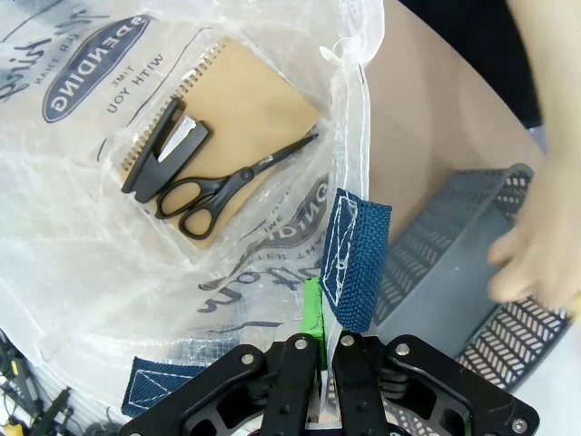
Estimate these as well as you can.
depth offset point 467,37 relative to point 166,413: 28 cm
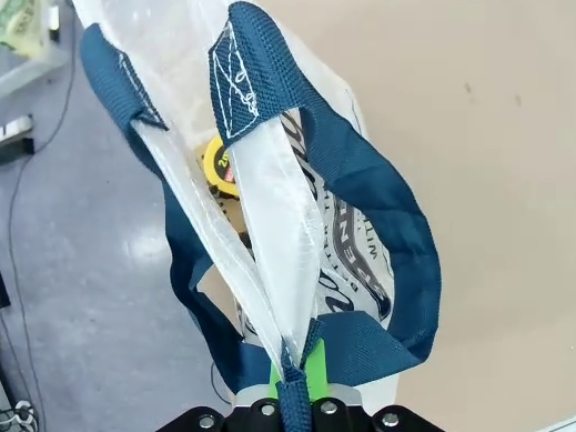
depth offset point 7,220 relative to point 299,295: 127 cm
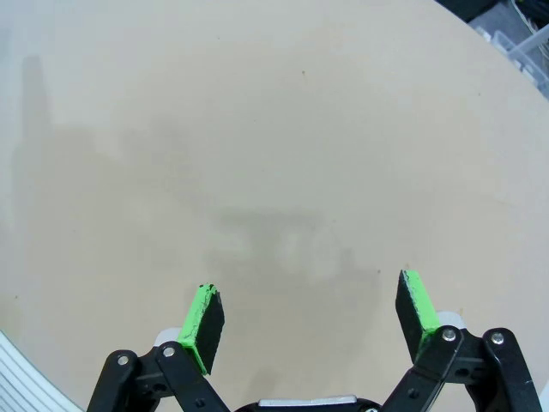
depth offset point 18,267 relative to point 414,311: 13 cm
